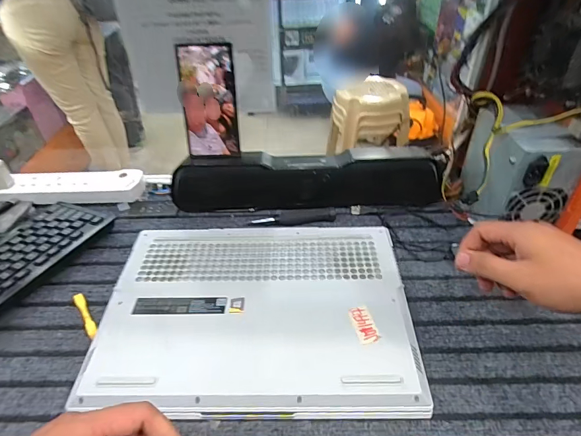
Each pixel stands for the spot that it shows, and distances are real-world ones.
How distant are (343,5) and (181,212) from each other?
2.275m

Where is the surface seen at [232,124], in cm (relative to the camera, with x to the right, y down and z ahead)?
(-9.0, -14.4, 58.5)

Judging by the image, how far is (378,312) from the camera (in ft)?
1.421

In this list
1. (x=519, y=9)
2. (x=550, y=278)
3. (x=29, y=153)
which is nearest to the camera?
(x=550, y=278)

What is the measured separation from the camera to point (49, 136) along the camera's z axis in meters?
1.870

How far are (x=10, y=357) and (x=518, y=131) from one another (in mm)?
660

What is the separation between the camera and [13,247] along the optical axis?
545 mm

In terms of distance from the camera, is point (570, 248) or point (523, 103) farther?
point (523, 103)

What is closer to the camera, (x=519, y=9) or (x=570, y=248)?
(x=570, y=248)

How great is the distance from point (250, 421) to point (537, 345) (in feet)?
1.063

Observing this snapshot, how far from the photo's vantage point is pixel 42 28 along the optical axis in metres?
1.478

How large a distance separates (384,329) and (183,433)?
22.8cm

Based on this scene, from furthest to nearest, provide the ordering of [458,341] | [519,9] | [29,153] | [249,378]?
[29,153] → [519,9] → [458,341] → [249,378]

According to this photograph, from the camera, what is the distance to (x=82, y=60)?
5.413ft

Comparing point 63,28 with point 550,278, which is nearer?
point 550,278

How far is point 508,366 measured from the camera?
1.332 ft

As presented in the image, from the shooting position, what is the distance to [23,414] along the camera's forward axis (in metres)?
0.382

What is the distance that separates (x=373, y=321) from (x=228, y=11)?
455 millimetres

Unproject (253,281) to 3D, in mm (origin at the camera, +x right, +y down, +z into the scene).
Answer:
(-46, 80, 474)

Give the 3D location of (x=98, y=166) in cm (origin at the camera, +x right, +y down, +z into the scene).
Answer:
(-101.9, -27.4, 200.7)

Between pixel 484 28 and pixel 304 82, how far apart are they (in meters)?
2.061

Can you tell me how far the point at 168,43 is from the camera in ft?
1.831

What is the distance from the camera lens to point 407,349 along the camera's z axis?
396 mm
